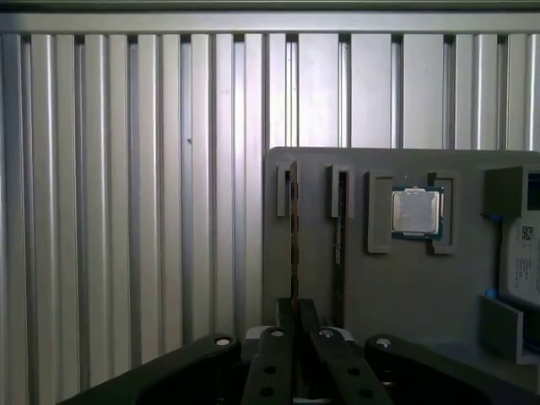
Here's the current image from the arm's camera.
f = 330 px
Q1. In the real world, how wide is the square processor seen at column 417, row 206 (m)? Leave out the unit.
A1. 0.03

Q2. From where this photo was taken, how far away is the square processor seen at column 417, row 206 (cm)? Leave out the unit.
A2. 23

